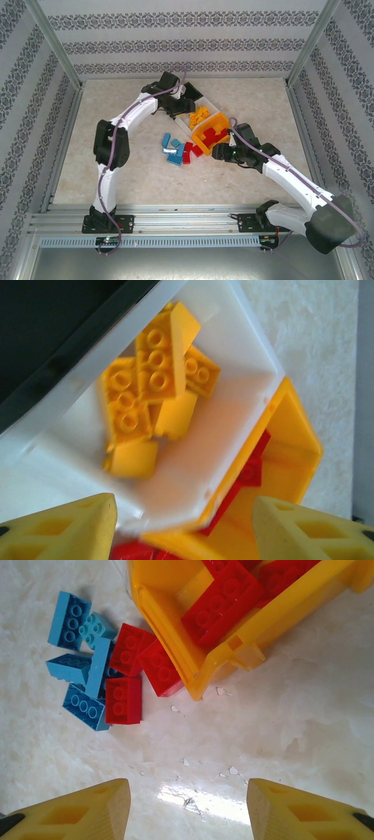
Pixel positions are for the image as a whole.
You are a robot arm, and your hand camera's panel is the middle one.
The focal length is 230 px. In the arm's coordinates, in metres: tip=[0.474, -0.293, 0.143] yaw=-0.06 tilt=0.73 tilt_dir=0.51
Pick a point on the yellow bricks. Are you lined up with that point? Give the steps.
Yellow bricks: at (155, 367)
Where the gripper would land if lowered vertically: (97, 452)
Gap right in the image: about 0.032 m
Gap up in the image: about 0.068 m
Image right, in the arm's axes = (cos(yaw), sin(yaw)) = (cos(-0.06), sin(-0.06)) = (0.998, -0.060)
Image up, in the arm's axes = (-sin(yaw), cos(yaw)) = (0.060, 0.998)
Move = gap right * image right + gap up * image up = 0.032 * (0.998, -0.060) + 0.068 * (0.060, 0.998) = (0.036, 0.066) m
Goal = tip + move = (0.474, -0.293) + (0.036, 0.066) = (0.510, -0.227) m
Length of the move = sqrt(0.036^2 + 0.066^2) = 0.075 m
Lined up (within 0.02 m)? 0.075 >= 0.02, so no
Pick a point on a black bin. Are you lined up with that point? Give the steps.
Black bin: at (47, 315)
Where the gripper would land if lowered vertically: (97, 452)
Gap right in the image: about -0.033 m
Gap up in the image: about 0.103 m
Image right, in the arm's axes = (cos(yaw), sin(yaw)) = (cos(-0.06), sin(-0.06)) = (0.998, -0.060)
Image up, in the arm's axes = (-sin(yaw), cos(yaw)) = (0.060, 0.998)
Move = gap right * image right + gap up * image up = -0.033 * (0.998, -0.060) + 0.103 * (0.060, 0.998) = (-0.027, 0.105) m
Goal = tip + move = (0.474, -0.293) + (-0.027, 0.105) = (0.447, -0.188) m
Length of the move = sqrt((-0.027)^2 + 0.105^2) = 0.108 m
Lined up (within 0.02 m)? 0.108 >= 0.02, so no
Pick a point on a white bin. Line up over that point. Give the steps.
White bin: at (257, 350)
Where the gripper would land if lowered vertically: (97, 452)
Gap right in the image: about 0.107 m
Gap up in the image: about 0.085 m
Image right, in the arm's axes = (cos(yaw), sin(yaw)) = (cos(-0.06), sin(-0.06)) = (0.998, -0.060)
Image up, in the arm's axes = (-sin(yaw), cos(yaw)) = (0.060, 0.998)
Move = gap right * image right + gap up * image up = 0.107 * (0.998, -0.060) + 0.085 * (0.060, 0.998) = (0.112, 0.078) m
Goal = tip + move = (0.474, -0.293) + (0.112, 0.078) = (0.586, -0.215) m
Length of the move = sqrt(0.112^2 + 0.078^2) = 0.136 m
Lined up before the move (within 0.02 m)? 0.136 >= 0.02, so no
